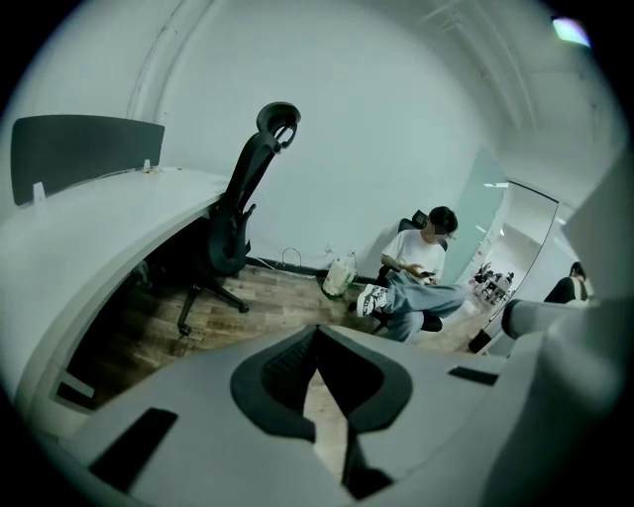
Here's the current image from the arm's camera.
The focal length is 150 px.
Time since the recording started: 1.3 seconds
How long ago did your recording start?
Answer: The recording started 1.3 seconds ago.
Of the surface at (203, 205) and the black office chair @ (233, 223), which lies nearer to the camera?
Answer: The surface at (203, 205).
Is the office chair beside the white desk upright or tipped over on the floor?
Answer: The chair is upright, standing on its base.
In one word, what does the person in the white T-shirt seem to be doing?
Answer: Sitting
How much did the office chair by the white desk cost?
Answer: I can't tell the chair's price from this photo.
